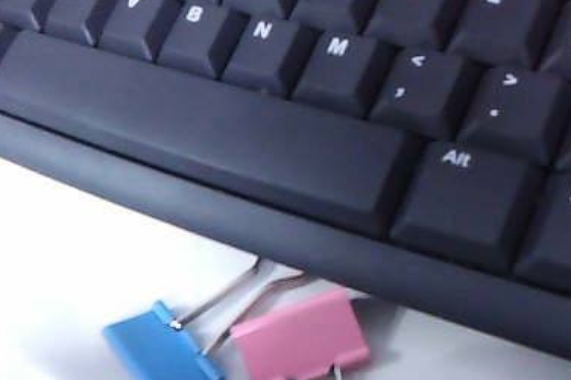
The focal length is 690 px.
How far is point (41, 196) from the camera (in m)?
0.19
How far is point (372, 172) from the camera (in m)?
0.14
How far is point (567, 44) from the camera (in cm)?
13.7
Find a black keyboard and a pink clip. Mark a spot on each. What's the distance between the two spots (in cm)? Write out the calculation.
Black keyboard: pixel (442, 93), depth ≈ 14.2 cm
Pink clip: pixel (295, 344), depth ≈ 14.2 cm
Gap across the image ≈ 6.0 cm
Depth gap = 14.2 - 14.2 = 0.0 cm
Total distance = √(gap across the image² + depth gap²) = √(6.0² + 0.0²) = 6.0 cm
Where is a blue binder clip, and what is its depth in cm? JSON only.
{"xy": [176, 371], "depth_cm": 14.7}
